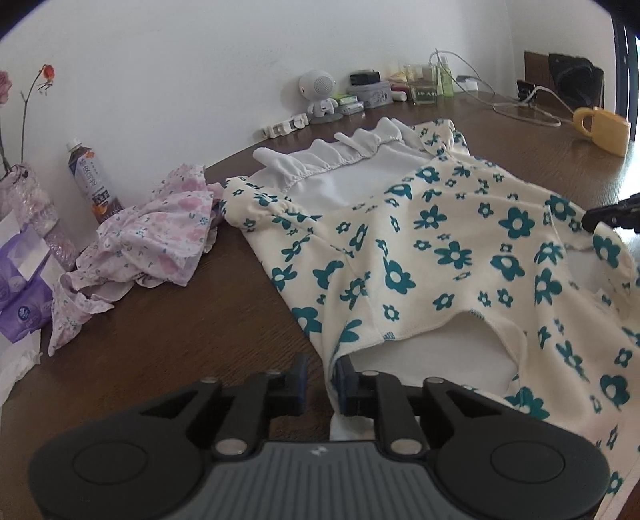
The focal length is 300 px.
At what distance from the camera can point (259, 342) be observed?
0.702 feet

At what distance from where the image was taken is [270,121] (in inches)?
24.26

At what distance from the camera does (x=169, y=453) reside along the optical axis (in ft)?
0.17

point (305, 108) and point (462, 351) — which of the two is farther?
point (305, 108)

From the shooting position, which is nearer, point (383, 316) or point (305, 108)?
point (383, 316)

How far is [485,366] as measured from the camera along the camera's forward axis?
0.500 ft

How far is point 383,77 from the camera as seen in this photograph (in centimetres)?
70.2

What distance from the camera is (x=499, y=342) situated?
157mm

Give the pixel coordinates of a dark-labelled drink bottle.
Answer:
(91, 180)

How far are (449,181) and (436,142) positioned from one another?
0.314 ft

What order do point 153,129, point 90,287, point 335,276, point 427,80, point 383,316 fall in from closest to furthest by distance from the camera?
point 383,316 < point 335,276 < point 90,287 < point 153,129 < point 427,80

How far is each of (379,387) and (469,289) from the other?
0.13 metres

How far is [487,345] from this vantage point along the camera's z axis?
15.9 cm

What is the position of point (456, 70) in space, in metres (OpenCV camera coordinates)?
(0.504, -0.813, 0.800)

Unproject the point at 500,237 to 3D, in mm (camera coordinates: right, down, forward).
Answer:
(154, -44, 220)

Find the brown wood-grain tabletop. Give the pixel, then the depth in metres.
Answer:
(168, 340), 0.236 metres

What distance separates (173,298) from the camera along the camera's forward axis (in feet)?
0.90

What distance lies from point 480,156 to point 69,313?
57.0 centimetres

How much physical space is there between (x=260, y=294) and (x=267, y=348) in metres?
0.06
